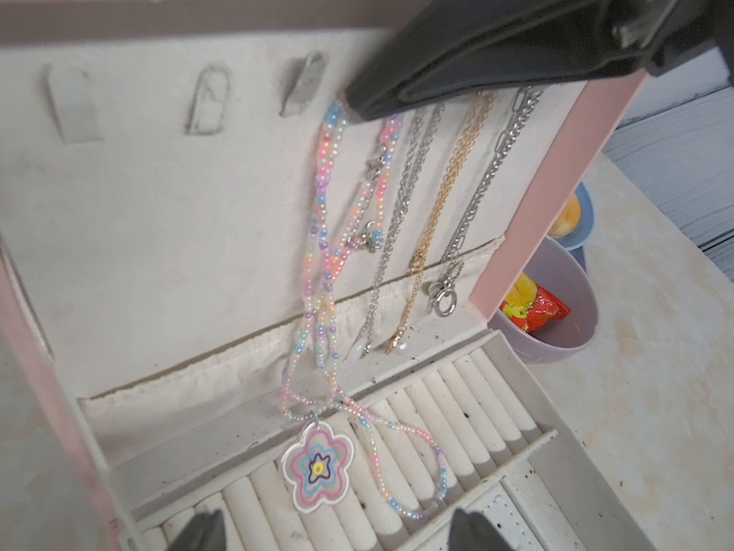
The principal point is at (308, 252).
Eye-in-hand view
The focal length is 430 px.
### Could you estimate how far the flower pendant is from the gripper's fingertips in each direction? Please give signed x, y, z in centimetres, where the axes are x right, y up, z forward.
(-0.3, -2.8, 10.2)

